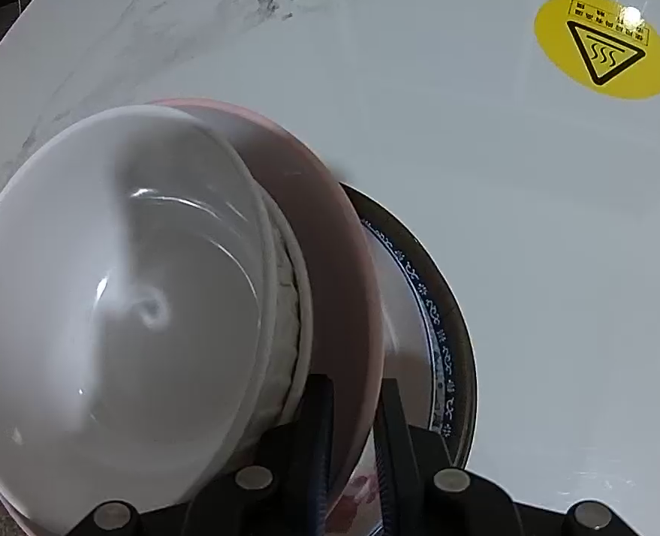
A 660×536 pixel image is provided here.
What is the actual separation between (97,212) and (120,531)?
107 mm

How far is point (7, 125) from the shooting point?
325 millimetres

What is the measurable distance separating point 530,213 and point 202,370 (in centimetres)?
16.6

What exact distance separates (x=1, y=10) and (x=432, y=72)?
94.40 inches

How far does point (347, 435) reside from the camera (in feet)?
0.353

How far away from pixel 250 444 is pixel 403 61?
23.4cm

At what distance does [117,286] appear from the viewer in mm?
150

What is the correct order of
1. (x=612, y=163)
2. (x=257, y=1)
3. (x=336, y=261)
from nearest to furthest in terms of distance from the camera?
(x=336, y=261)
(x=612, y=163)
(x=257, y=1)

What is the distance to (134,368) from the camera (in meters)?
0.146

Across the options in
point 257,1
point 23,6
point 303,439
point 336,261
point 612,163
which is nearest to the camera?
point 303,439

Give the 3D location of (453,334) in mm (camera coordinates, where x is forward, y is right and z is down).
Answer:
(177, 49, 26)

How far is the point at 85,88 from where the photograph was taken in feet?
1.014

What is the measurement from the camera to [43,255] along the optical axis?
0.135 meters

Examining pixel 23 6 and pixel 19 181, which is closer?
pixel 19 181

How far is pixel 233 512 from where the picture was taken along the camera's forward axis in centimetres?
6.8

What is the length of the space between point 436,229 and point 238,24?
8.19 inches

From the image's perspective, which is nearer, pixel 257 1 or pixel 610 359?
pixel 610 359

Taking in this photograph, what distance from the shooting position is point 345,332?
0.372ft

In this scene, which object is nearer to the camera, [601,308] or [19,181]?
[19,181]

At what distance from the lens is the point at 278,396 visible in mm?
99

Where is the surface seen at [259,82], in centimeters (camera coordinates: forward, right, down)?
(26.9, -4.5, -11.5)

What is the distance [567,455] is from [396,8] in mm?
279

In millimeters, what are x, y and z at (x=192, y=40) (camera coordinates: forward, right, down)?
(297, -102, -165)
